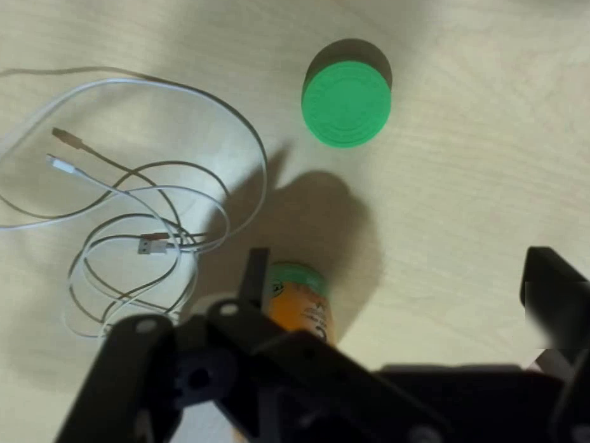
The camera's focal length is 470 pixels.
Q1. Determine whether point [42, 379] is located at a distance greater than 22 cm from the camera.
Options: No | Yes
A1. Yes

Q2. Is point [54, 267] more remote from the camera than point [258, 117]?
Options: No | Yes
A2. Yes

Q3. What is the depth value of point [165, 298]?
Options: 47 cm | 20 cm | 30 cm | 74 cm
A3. 47 cm

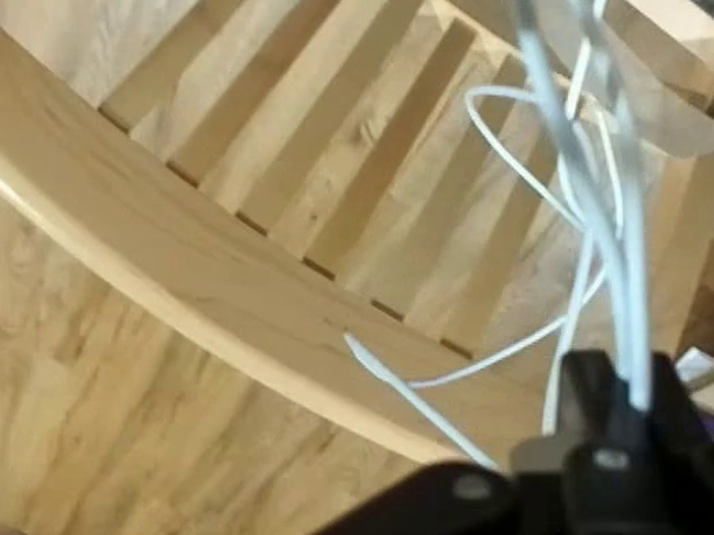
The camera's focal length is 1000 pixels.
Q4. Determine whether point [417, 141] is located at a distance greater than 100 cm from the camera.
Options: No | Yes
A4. No

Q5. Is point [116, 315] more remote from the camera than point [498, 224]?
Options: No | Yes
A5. Yes

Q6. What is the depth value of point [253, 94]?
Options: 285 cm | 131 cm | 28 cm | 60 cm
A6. 60 cm

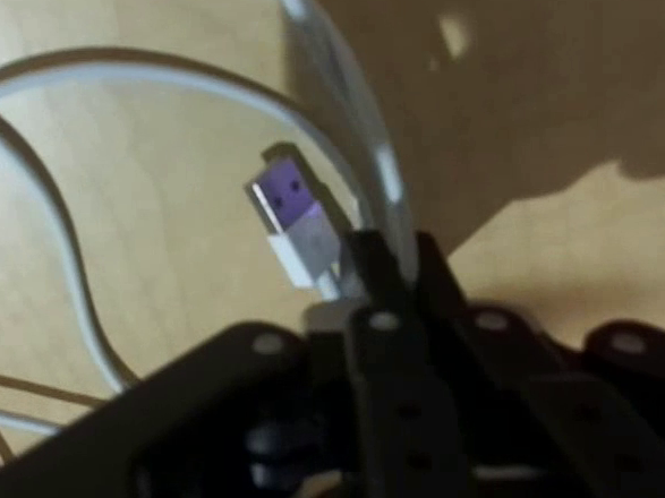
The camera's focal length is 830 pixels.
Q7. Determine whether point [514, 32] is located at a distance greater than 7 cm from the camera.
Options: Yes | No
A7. Yes

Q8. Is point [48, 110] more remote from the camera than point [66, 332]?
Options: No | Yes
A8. No

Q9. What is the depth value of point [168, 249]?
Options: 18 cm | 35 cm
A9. 18 cm

